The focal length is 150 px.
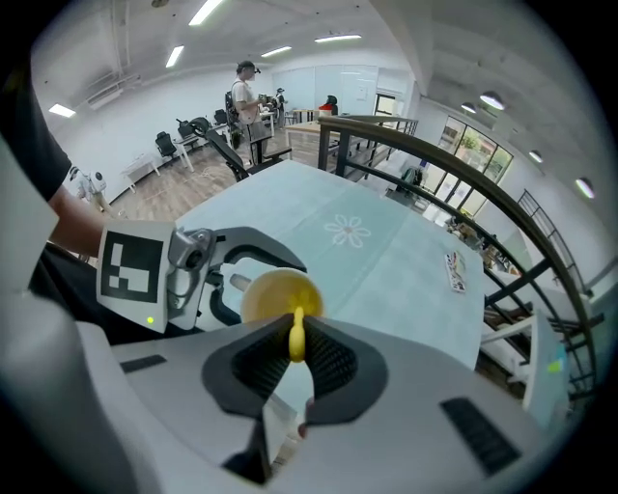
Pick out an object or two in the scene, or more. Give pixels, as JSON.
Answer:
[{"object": "yellow brush", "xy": [296, 333]}]

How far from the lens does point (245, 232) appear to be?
155mm

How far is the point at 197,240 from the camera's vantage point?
0.12 m

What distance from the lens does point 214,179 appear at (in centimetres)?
239.7

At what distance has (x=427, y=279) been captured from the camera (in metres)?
0.37

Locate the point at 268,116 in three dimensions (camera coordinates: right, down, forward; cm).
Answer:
(-103.8, -409.2, 364.2)

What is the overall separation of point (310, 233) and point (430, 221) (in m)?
0.55

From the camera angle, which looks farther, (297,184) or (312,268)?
(297,184)

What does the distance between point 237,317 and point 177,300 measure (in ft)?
0.22

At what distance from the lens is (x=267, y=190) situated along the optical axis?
0.64 metres

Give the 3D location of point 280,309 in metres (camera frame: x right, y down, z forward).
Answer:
(-0.023, 0.070, 0.150)

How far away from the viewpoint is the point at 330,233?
0.48m

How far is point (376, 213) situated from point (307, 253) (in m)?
0.34

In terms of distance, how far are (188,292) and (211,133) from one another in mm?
1384

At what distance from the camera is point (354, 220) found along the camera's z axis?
515 millimetres

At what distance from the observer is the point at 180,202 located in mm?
2052

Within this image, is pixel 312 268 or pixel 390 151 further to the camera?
pixel 390 151

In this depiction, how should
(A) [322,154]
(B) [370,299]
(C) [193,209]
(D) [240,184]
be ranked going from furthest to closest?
(A) [322,154] → (D) [240,184] → (C) [193,209] → (B) [370,299]
